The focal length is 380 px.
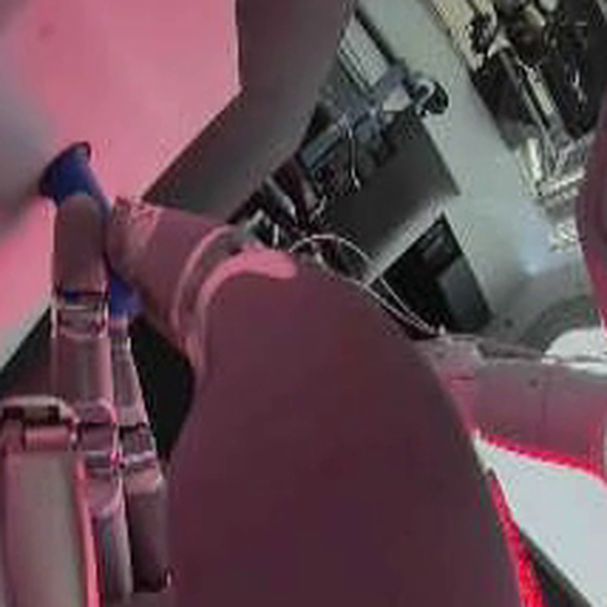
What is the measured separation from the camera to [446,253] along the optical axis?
2.85 meters

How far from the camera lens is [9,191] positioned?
9.2cm

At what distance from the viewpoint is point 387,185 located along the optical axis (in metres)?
1.42

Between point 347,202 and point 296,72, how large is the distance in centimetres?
117.6

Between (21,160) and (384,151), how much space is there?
142.8 centimetres

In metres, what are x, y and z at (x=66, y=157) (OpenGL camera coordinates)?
(-0.072, 0.040, -0.102)

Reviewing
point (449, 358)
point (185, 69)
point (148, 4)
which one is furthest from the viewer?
point (449, 358)

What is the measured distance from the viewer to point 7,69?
0.209 ft

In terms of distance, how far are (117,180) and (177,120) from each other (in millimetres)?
38

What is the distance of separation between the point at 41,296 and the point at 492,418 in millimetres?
472

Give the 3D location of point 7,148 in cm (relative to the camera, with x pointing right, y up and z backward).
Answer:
(-7.6, 3.7, -7.9)

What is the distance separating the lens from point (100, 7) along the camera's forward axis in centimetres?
8.1

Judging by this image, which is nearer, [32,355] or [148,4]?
[148,4]

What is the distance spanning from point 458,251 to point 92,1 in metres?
3.04

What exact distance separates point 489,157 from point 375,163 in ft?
6.00

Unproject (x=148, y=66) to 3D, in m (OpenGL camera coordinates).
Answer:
(-0.050, 0.070, -0.120)

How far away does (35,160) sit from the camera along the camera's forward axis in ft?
0.31

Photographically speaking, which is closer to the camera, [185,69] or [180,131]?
[185,69]

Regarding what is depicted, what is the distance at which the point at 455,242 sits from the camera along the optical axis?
9.323 feet

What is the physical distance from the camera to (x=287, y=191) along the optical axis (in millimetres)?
701

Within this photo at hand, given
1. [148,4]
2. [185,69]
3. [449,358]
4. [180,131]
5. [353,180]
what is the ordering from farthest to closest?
[353,180]
[449,358]
[180,131]
[185,69]
[148,4]

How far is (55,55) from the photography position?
77 mm
